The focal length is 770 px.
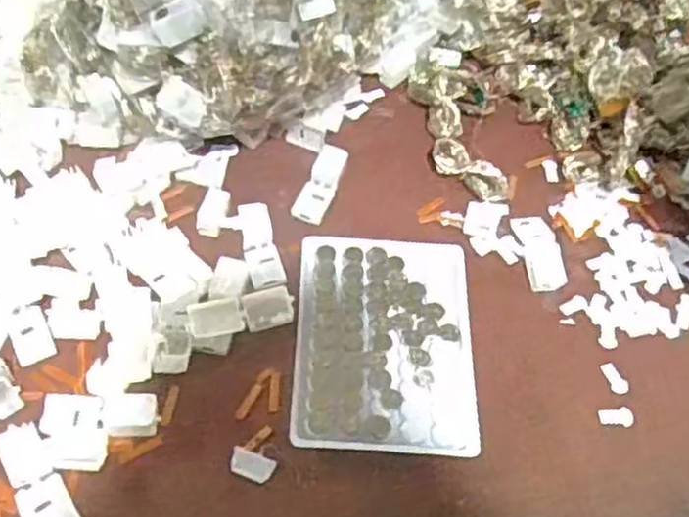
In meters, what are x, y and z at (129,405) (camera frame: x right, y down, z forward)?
(-0.107, 0.073, 0.383)

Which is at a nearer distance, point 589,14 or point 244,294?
point 244,294

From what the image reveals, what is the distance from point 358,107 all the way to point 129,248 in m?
0.191

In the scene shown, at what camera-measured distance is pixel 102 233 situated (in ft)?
1.451

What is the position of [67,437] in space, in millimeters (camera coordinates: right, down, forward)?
(-134, 86, 369)

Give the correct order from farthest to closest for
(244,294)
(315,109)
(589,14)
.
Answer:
(589,14) > (315,109) > (244,294)

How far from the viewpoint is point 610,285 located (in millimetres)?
460

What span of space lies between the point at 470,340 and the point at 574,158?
16.5cm

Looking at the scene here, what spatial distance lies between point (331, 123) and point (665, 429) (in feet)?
0.898

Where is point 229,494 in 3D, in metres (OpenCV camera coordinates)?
(-0.055, 0.112, 0.365)

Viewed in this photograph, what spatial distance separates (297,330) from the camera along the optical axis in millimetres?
417

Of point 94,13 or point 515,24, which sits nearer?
point 94,13

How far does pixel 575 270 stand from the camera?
1.533 feet

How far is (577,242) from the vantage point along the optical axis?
18.89 inches

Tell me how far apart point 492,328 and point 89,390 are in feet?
0.713

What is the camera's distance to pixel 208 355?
0.408 metres

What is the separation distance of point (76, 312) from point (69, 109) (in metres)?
0.148

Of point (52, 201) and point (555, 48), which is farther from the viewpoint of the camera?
point (555, 48)

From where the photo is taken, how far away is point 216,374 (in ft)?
1.317

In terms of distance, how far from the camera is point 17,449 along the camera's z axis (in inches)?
14.10

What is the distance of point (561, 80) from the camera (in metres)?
0.549

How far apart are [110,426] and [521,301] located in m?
0.236

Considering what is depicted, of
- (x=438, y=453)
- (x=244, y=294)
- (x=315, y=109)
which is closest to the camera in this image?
(x=438, y=453)
